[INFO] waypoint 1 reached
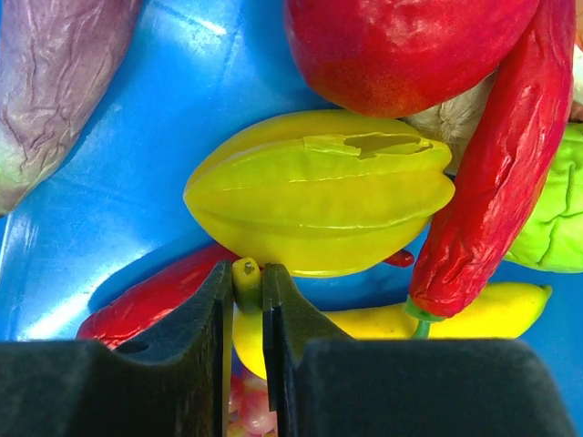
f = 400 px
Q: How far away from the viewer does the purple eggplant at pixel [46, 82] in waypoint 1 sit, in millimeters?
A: Looks like 113 millimeters.
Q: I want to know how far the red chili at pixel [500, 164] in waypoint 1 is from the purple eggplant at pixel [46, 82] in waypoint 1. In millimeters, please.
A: Just about 147 millimeters.
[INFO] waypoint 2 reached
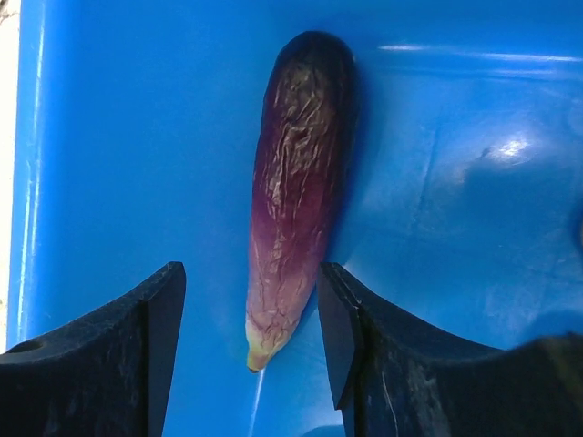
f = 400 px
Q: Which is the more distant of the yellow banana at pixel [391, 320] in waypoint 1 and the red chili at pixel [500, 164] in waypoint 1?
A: The yellow banana is the more distant one.
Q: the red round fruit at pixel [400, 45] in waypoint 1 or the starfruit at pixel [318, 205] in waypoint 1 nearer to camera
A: The red round fruit is the nearer one.
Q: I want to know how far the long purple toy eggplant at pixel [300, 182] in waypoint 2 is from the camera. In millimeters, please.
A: 163 millimeters from the camera.
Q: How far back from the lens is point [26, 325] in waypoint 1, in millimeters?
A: About 164 millimeters from the camera.
